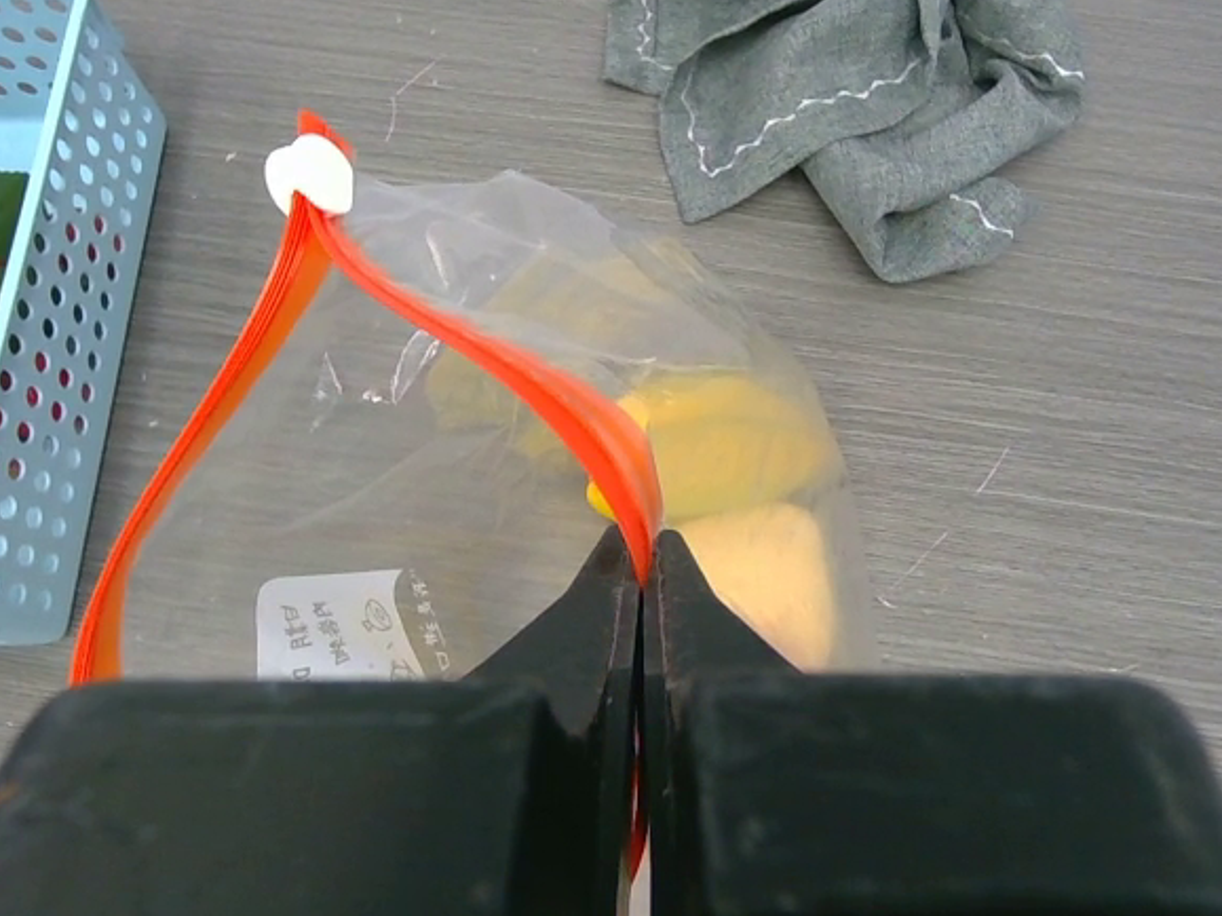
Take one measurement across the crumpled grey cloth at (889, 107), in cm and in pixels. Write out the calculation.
Actual size ≈ 21.3 cm
Edge pixels: (659, 107), (1081, 107)
Apparent size = 1081 - 659 = 422 px
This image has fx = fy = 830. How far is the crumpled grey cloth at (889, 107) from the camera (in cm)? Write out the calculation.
Depth = focal length × actual size / apparent size = 830 × 21.3 / 422 = 41.9 cm
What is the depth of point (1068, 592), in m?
0.36
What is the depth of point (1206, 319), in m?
0.40
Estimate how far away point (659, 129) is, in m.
0.43
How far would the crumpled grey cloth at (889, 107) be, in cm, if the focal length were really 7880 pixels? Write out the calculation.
Depth = focal length × actual size / apparent size = 7880 × 21.3 / 422 = 397.7 cm
